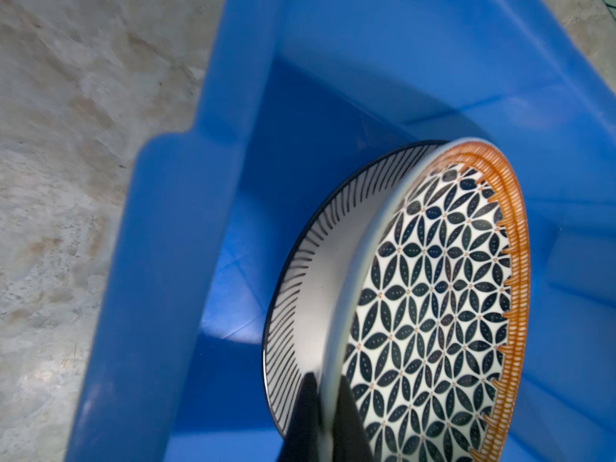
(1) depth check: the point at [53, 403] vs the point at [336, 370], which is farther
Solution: The point at [53, 403].
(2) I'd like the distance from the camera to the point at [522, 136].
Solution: 13.3 centimetres.
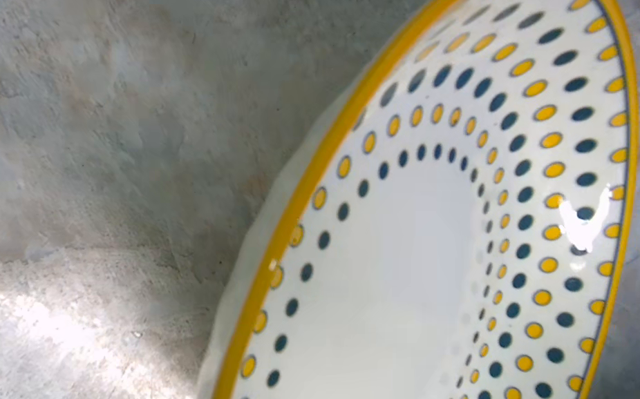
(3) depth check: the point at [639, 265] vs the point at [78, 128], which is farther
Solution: The point at [639, 265].
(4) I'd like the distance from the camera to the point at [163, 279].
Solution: 14.9 centimetres.
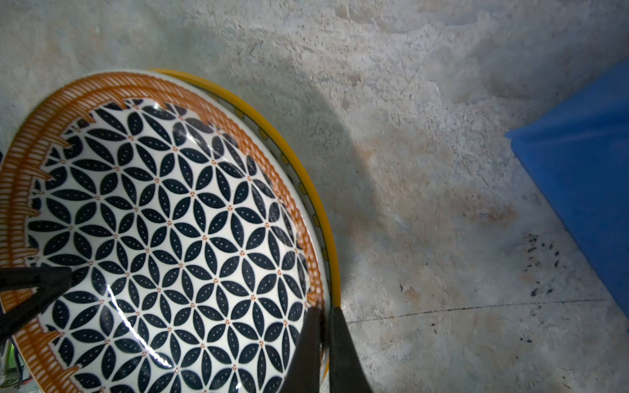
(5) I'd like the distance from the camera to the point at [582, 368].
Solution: 11.6 centimetres.
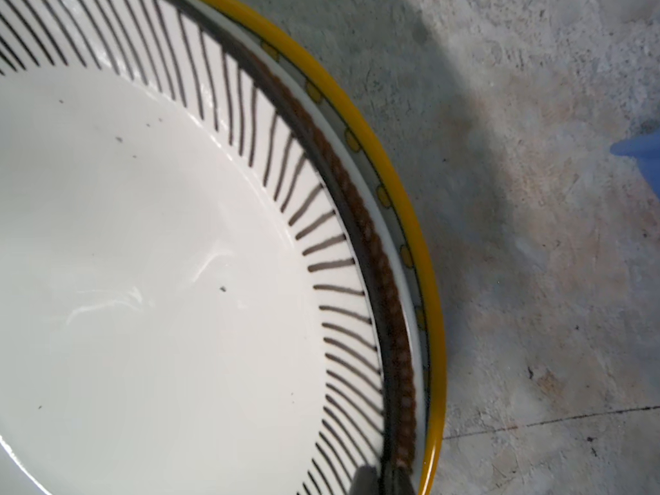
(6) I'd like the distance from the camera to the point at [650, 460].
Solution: 12.6 centimetres.
